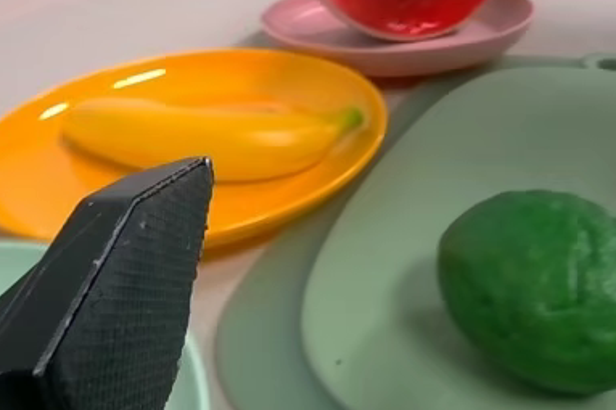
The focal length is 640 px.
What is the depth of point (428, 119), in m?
0.340
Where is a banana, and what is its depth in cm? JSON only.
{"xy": [251, 145], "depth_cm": 28.6}
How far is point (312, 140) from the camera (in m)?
0.298
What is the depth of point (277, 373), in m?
0.195
